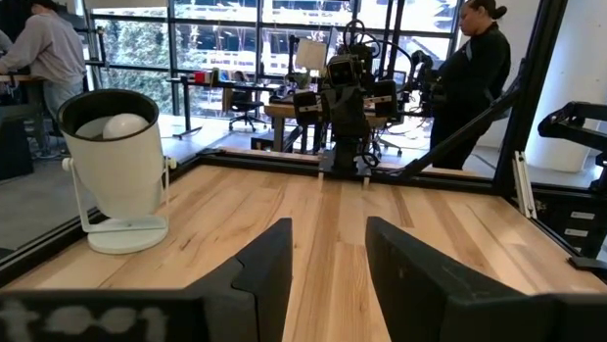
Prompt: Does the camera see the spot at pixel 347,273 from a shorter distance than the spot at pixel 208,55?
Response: Yes.

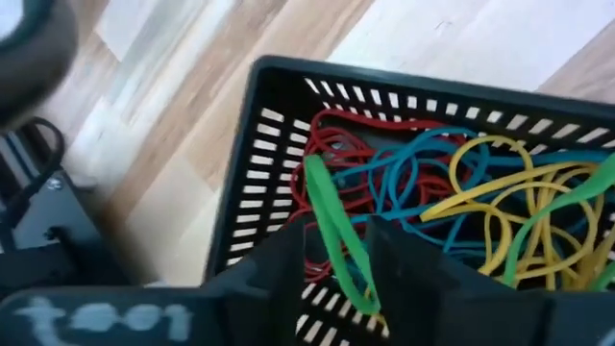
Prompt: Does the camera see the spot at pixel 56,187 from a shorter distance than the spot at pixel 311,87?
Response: No.

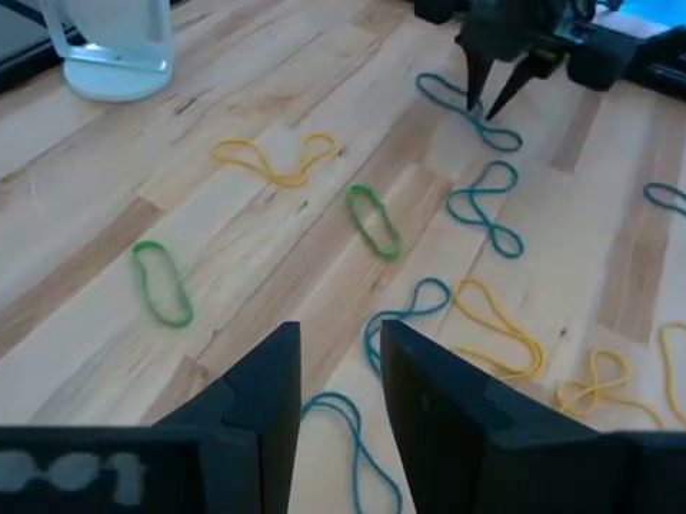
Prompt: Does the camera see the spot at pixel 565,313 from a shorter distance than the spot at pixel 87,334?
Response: No.

